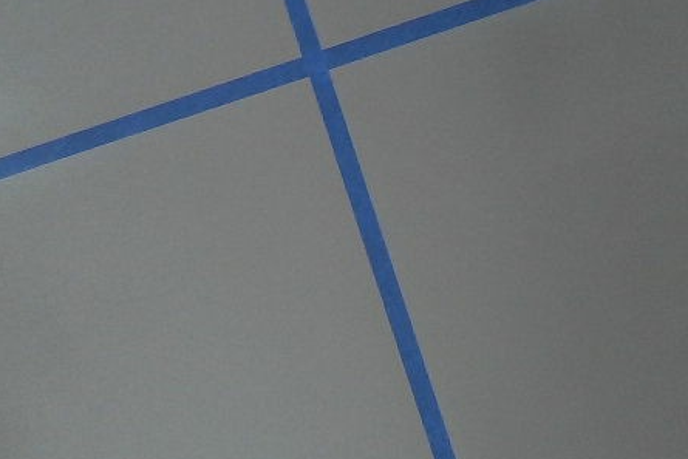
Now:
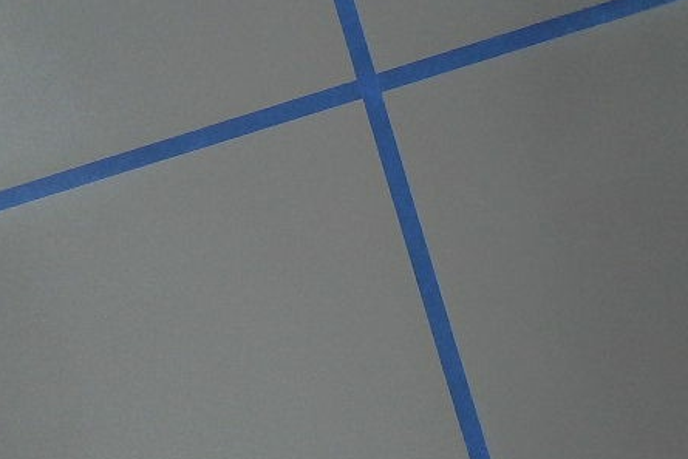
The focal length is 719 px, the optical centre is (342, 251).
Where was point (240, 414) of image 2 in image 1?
[189, 413]
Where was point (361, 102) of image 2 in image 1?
[307, 81]
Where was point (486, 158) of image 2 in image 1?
[441, 137]
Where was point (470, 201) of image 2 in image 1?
[426, 183]
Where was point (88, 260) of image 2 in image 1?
[23, 255]
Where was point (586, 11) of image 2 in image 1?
out of view
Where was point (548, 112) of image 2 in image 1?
[504, 86]
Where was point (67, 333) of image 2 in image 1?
[3, 332]
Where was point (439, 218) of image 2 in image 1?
[394, 201]
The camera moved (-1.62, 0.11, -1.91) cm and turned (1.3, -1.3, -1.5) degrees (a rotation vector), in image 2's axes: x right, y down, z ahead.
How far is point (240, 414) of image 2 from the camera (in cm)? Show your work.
In image 1: (189, 413)
Lens distortion: small
With the camera's turn undone = (189, 413) rotated by (-1.3, 1.3, 1.5) degrees = (201, 426)
Shift in x = 201 - 240 = -39 px
Pixels from centre = 201 - 342 = -141 px
Depth = (focal length * move right - pixels from centre * move ahead) / shift = (719 * (-1.62) - (-141) * (-1.91)) / (-39) = (-1164.78 - 269.31) / (-39) = -1434.09 / (-39) = 36.8 cm
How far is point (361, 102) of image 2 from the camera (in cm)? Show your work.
In image 1: (307, 81)
Lens distortion: small
With the camera's turn undone = (307, 81) rotated by (-1.3, 1.3, 1.5) degrees = (328, 98)
Shift in x = 328 - 361 = -33 px
Pixels from centre = 328 - 342 = -14 px
Depth = (focal length * move right - pixels from centre * move ahead) / shift = (719 * (-1.62) - (-14) * (-1.91)) / (-33) = (-1164.78 - 26.74) / (-33) = -1191.52 / (-33) = 36.1 cm
